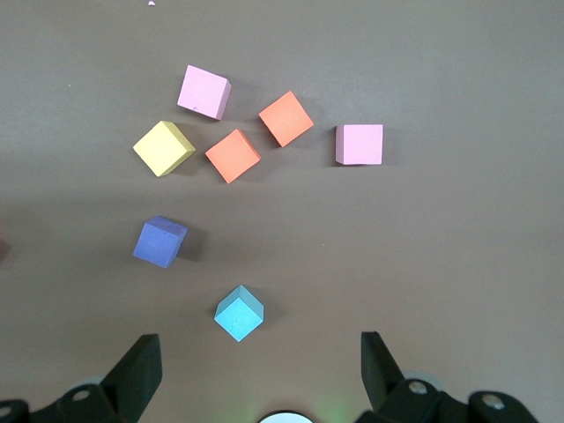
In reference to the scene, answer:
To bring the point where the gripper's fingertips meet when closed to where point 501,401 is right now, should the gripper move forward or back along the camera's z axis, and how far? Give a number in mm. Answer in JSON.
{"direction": "back", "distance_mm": 70}

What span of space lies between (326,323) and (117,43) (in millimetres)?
603

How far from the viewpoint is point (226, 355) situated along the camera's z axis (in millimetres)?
658

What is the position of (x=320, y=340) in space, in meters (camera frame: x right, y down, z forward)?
(0.070, 0.246, 0.656)

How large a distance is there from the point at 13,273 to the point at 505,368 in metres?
0.95

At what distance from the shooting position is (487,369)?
2.222 feet

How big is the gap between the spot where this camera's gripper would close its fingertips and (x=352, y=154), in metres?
0.41

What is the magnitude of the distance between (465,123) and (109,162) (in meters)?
0.61

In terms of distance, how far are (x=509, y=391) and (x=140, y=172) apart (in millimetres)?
836

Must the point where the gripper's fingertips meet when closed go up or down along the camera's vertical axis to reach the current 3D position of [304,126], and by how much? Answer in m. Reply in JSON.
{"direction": "up", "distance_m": 0.191}

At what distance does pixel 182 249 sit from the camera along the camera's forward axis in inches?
24.12

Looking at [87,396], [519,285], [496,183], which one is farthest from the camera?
[519,285]

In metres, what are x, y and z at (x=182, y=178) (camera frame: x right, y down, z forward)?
(-0.174, -0.059, 0.587)

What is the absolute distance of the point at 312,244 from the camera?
0.62m

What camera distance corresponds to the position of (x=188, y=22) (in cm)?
53.6

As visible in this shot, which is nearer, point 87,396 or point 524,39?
point 87,396

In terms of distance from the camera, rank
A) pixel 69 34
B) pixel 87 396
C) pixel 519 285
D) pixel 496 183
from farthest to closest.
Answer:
pixel 519 285
pixel 496 183
pixel 69 34
pixel 87 396

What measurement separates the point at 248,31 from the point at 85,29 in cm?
25.7

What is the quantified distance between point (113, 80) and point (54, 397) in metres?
0.61

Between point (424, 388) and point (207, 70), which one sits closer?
point (424, 388)

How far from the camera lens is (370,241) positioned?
617 mm

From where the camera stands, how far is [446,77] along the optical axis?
1.843 feet

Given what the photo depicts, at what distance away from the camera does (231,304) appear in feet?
1.89

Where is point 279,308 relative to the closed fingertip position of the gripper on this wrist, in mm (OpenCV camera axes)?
(3, 120, 477)

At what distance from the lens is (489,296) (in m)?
0.64

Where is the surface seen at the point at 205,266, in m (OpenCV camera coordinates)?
(-0.142, 0.098, 0.620)
